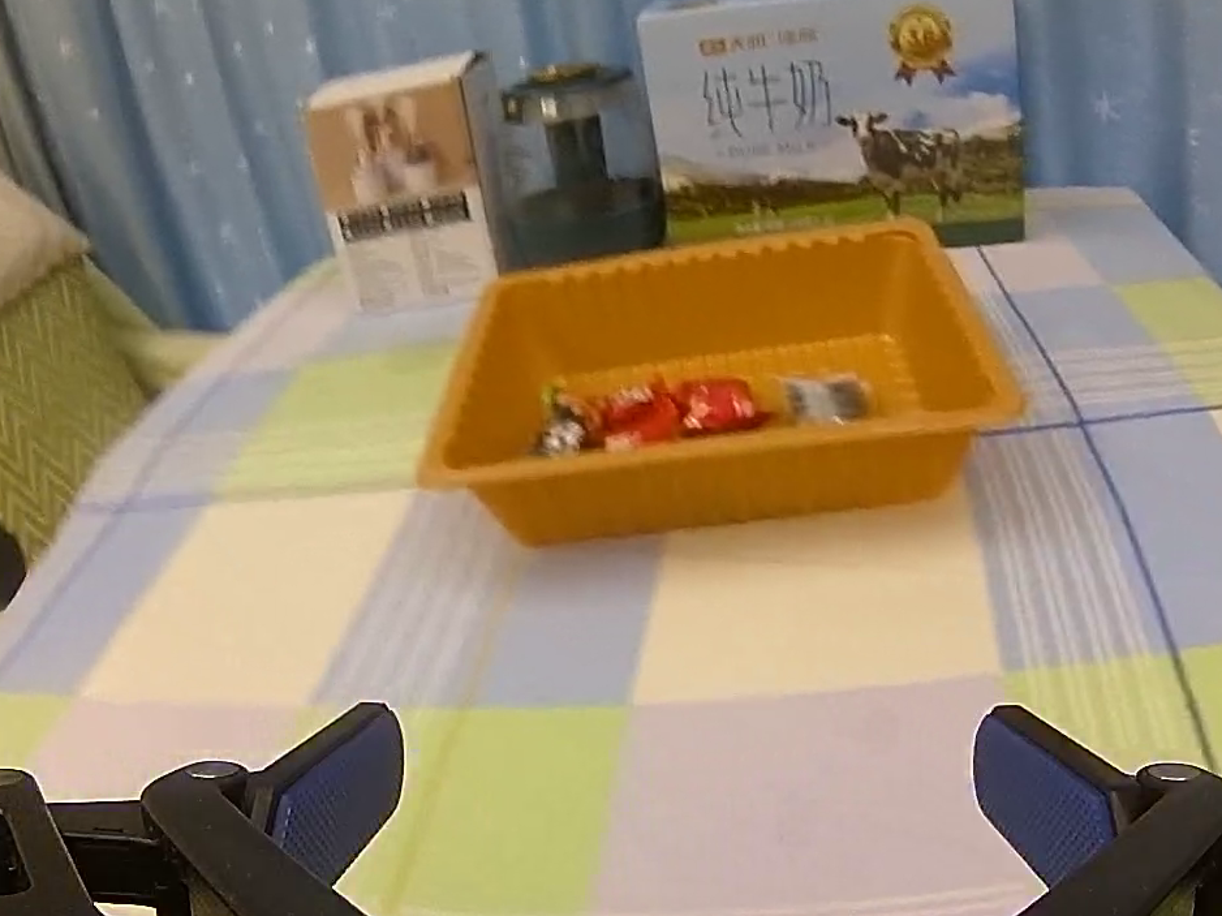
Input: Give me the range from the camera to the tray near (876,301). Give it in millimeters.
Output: 578 mm.
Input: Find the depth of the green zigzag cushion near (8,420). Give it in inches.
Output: 42.8 in.
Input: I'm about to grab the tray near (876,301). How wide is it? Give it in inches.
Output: 10.8 in
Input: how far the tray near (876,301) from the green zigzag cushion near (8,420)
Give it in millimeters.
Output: Best guess: 1160 mm.
